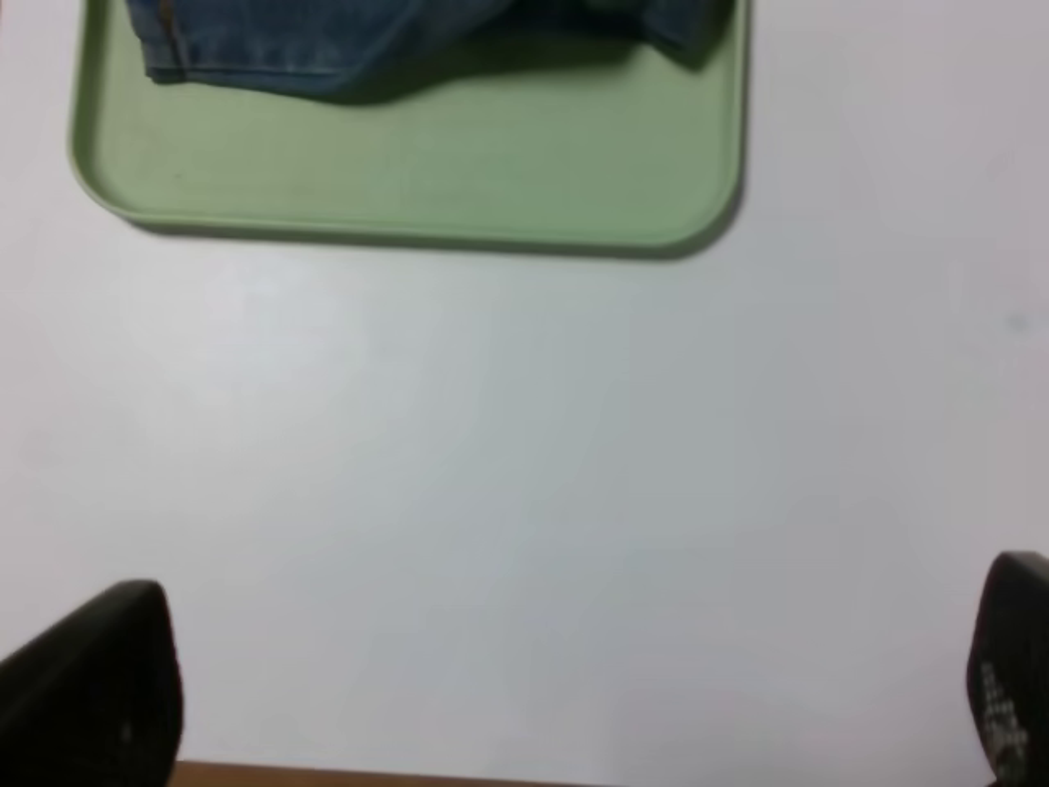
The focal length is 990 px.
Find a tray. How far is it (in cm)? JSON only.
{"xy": [551, 143], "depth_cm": 40.3}
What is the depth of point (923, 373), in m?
0.393
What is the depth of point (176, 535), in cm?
39.6
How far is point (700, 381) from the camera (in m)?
0.396
